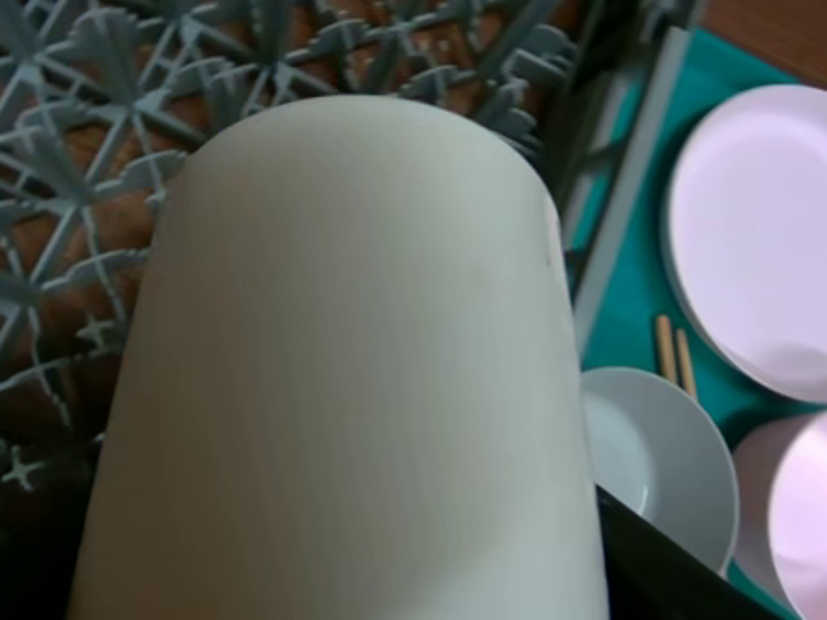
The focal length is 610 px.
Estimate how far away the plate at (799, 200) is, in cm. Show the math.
Actual span ≈ 18.3 cm
Edge pixels: (798, 86), (798, 398)
Span in pixels = 398 - 86 = 312 px
Distance from the camera = focal length × actual span / span in pixels = 610 × 18.3 / 312 = 35.8 cm
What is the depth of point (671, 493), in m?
0.31
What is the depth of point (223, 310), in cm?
7.3
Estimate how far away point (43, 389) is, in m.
0.27
